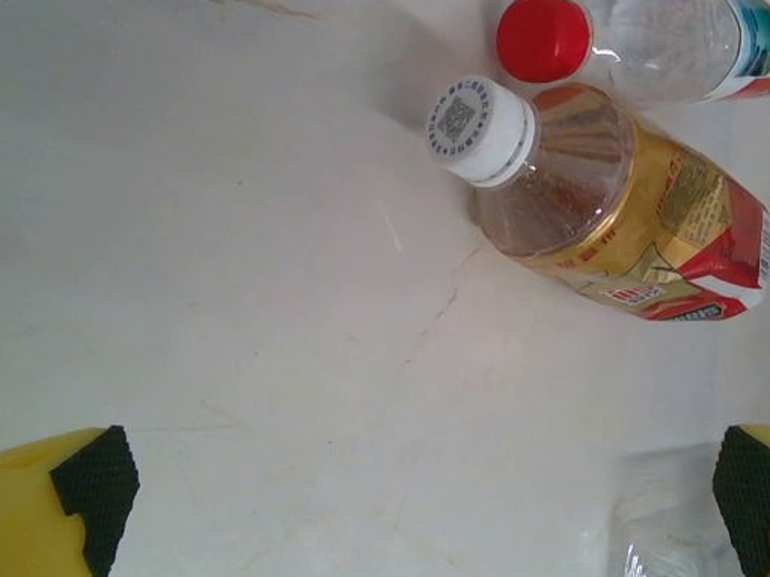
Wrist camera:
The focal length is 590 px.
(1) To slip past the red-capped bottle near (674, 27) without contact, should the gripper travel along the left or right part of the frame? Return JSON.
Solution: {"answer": "left"}
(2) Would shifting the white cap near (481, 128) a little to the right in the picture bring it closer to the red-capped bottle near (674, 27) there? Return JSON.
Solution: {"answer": "yes"}
